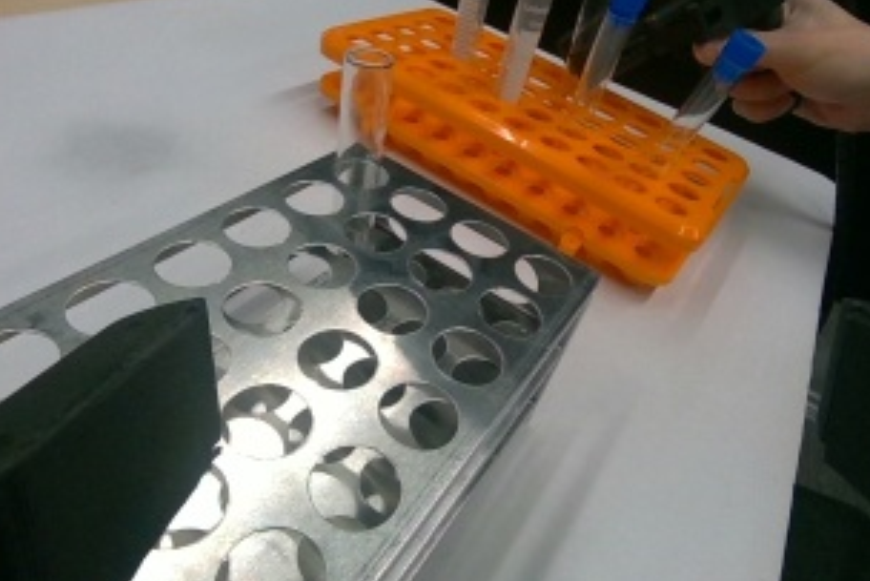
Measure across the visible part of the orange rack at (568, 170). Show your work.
Actual size ≈ 23.7 cm
Opposite edges: (321, 39), (708, 232)
Size in pixels = √((708 − 321)² + (232 − 39)²) = 432 px
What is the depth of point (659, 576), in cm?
20.7
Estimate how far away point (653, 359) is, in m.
0.290
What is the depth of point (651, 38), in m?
0.340
